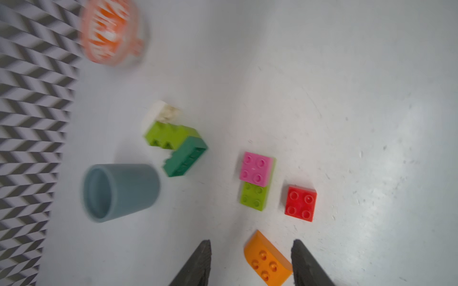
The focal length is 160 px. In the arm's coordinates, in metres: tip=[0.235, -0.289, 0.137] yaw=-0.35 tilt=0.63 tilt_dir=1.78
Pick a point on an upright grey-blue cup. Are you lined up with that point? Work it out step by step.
Upright grey-blue cup: pixel (118, 192)
Spot straight below the gripper: (276, 201)
Offset right in the picture ≈ -0.201 m
Offset up in the picture ≈ 0.009 m
Picture right, in the arm's axes = (cos(yaw), sin(yaw)) = (cos(-0.35), sin(-0.35)) = (0.939, -0.343)
Picture up, in the arm's axes = (-sin(yaw), cos(yaw)) = (0.343, 0.939)
Move = offset right · picture right + offset up · picture up = -0.201 · (0.939, -0.343) + 0.009 · (0.343, 0.939) = (-0.186, 0.077) m
New position = tip + move = (0.235, -0.289) + (-0.186, 0.077) = (0.049, -0.212) m
Length of the move = √((-0.186)² + 0.077²) = 0.201 m
Lined up (within 0.02 m)? 0.201 ≥ 0.02, so no
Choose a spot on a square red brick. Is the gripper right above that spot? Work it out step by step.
Square red brick: pixel (300, 203)
Spot straight below the gripper: (276, 201)
Offset right in the picture ≈ 0.029 m
Offset up in the picture ≈ 0.004 m
Picture right, in the arm's axes = (cos(yaw), sin(yaw)) = (cos(-0.35), sin(-0.35)) = (0.939, -0.343)
Picture up, in the arm's axes = (-sin(yaw), cos(yaw)) = (0.343, 0.939)
Move = offset right · picture right + offset up · picture up = 0.029 · (0.939, -0.343) + 0.004 · (0.343, 0.939) = (0.029, -0.006) m
New position = tip + move = (0.235, -0.289) + (0.029, -0.006) = (0.264, -0.295) m
Length of the move = √(0.029² + (-0.006)²) = 0.030 m
Lined up (within 0.02 m)? 0.030 ≥ 0.02, so no
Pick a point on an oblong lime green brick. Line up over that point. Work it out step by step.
Oblong lime green brick: pixel (254, 199)
Spot straight below the gripper: (276, 201)
Offset right in the picture ≈ -0.023 m
Offset up in the picture ≈ 0.003 m
Picture right, in the arm's axes = (cos(yaw), sin(yaw)) = (cos(-0.35), sin(-0.35)) = (0.939, -0.343)
Picture up, in the arm's axes = (-sin(yaw), cos(yaw)) = (0.343, 0.939)
Move = offset right · picture right + offset up · picture up = -0.023 · (0.939, -0.343) + 0.003 · (0.343, 0.939) = (-0.021, 0.011) m
New position = tip + move = (0.235, -0.289) + (-0.021, 0.011) = (0.214, -0.278) m
Length of the move = √((-0.021)² + 0.011²) = 0.024 m
Lined up already (within 0.02 m)? 0.024 ≥ 0.02, so no
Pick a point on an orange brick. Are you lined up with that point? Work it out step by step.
Orange brick: pixel (266, 263)
Spot straight below the gripper: (276, 201)
Offset right in the picture ≈ -0.008 m
Offset up in the picture ≈ -0.062 m
Picture right, in the arm's axes = (cos(yaw), sin(yaw)) = (cos(-0.35), sin(-0.35)) = (0.939, -0.343)
Picture up, in the arm's axes = (-sin(yaw), cos(yaw)) = (0.343, 0.939)
Move = offset right · picture right + offset up · picture up = -0.008 · (0.939, -0.343) + (-0.062) · (0.343, 0.939) = (-0.029, -0.055) m
New position = tip + move = (0.235, -0.289) + (-0.029, -0.055) = (0.206, -0.344) m
Length of the move = √((-0.029)² + (-0.055)²) = 0.062 m
Lined up (within 0.02 m)? 0.062 ≥ 0.02, so no
